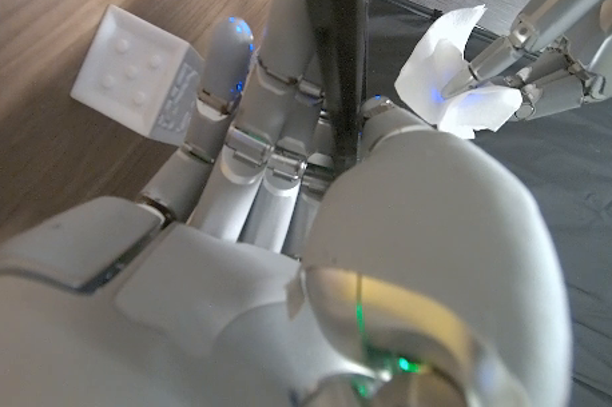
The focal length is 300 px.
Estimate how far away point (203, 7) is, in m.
0.25
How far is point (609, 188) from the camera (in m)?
0.69
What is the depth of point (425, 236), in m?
0.06
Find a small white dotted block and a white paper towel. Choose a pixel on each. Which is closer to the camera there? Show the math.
Small white dotted block: pixel (140, 68), depth ≈ 16.5 cm
White paper towel: pixel (480, 108), depth ≈ 25.6 cm
Compare the depths: 16.5 < 25.6
Closer to the camera: small white dotted block
